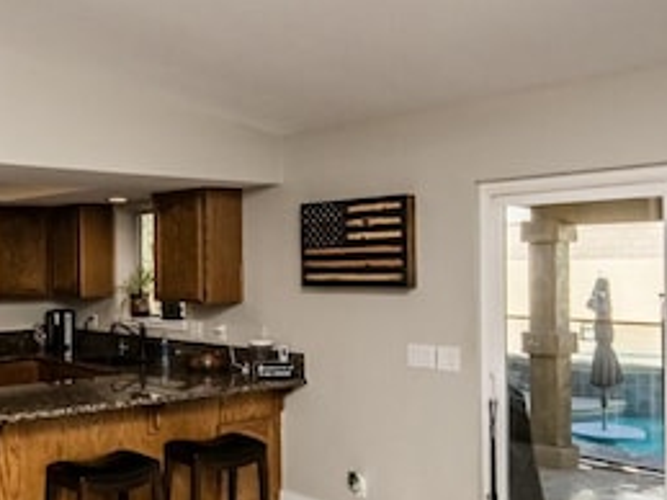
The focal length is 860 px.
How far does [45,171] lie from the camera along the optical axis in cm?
417

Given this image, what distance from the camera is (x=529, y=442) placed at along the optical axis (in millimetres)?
4184

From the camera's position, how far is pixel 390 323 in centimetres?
463

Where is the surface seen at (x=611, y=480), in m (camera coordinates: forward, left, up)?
(3.93, -1.21, -1.03)

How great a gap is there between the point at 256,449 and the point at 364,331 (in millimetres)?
877

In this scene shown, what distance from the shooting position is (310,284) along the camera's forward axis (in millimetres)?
5012

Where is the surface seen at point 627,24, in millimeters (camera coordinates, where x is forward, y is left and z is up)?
(3317, -997, 765)

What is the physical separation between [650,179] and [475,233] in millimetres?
820

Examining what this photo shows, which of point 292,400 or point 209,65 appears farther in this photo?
point 292,400

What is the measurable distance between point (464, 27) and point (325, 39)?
1.83ft

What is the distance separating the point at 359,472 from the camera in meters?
4.76

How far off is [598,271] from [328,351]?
5.26 ft

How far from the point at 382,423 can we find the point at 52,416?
1.77m

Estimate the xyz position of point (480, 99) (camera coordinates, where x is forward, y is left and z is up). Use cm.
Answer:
(427, -66, 68)

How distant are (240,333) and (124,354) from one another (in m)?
1.47

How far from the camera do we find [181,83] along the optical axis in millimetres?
4339

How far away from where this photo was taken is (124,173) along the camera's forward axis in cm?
445

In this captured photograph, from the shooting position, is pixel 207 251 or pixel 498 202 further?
pixel 207 251

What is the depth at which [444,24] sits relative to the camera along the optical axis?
3.44 meters

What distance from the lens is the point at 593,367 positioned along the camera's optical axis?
13.1 feet

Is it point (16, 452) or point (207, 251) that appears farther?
point (207, 251)
